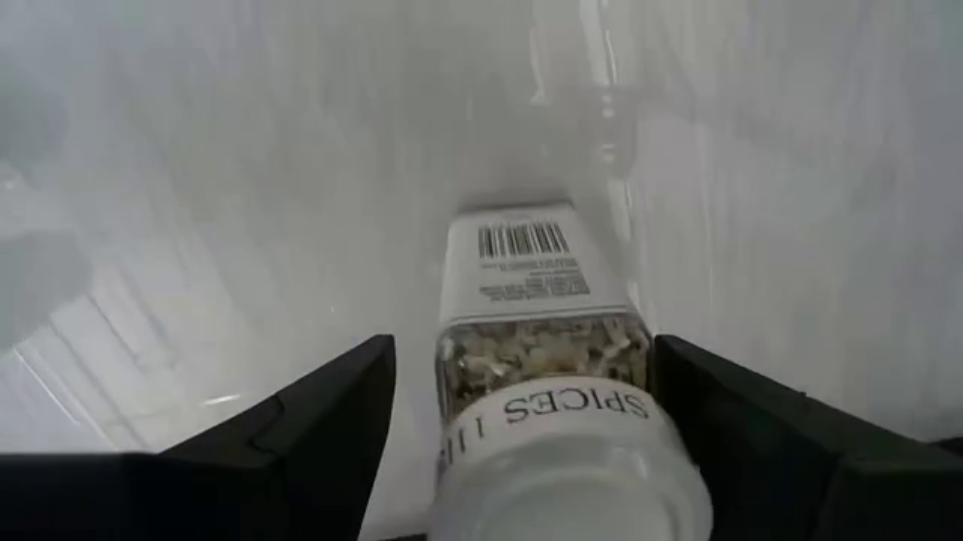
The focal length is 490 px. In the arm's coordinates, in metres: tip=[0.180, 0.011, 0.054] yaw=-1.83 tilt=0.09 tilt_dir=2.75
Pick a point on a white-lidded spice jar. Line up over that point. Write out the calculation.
White-lidded spice jar: at (566, 466)
Going straight down, the gripper lands at: (529, 359)
Offset right in the image ≈ 0.002 m
Offset up in the image ≈ 0.010 m (as if seen from straight overhead; perspective puts the point's pixel below the landing spot)
Image right, in the arm's axes = (cos(yaw), sin(yaw)) = (cos(-1.83), sin(-1.83)) = (-0.256, -0.967)
Image up, in the arm's axes = (-sin(yaw), cos(yaw)) = (0.967, -0.256)
Move = offset right × image right + offset up × image up = 0.002 × (-0.256, -0.967) + 0.010 × (0.967, -0.256) = (0.009, -0.004) m
Target = tip + move = (0.180, 0.011) + (0.009, -0.004) = (0.189, 0.007) m
Distance to move = √(0.009² + (-0.004)²) = 0.010 m
Lined up to begin with (within 0.02 m)? 0.010 < 0.02, so yes
